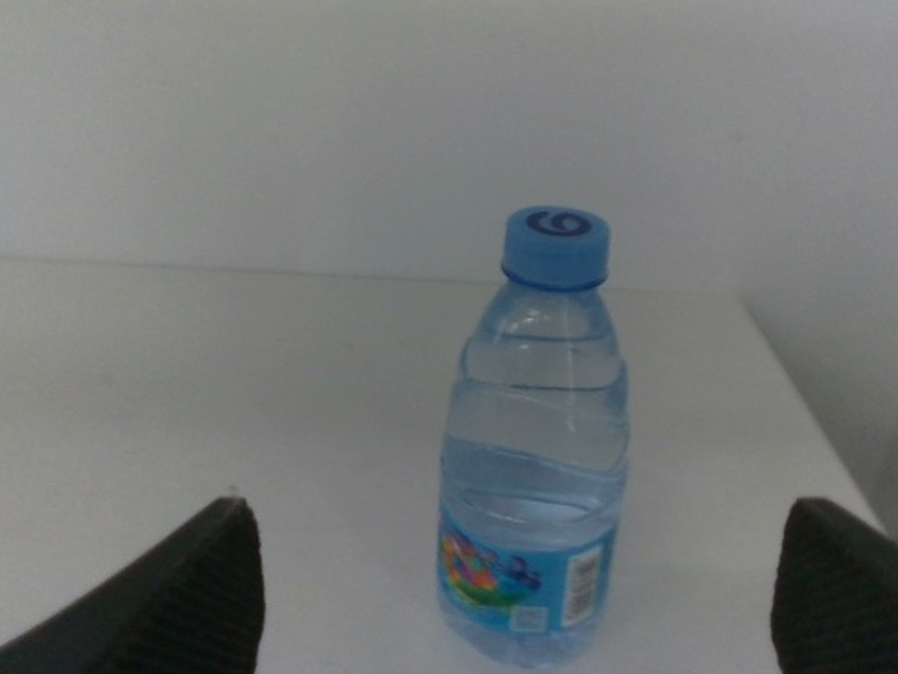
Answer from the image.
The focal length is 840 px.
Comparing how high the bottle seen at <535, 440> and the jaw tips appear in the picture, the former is higher.
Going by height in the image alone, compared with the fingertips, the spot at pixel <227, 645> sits lower.
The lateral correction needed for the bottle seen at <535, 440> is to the right.
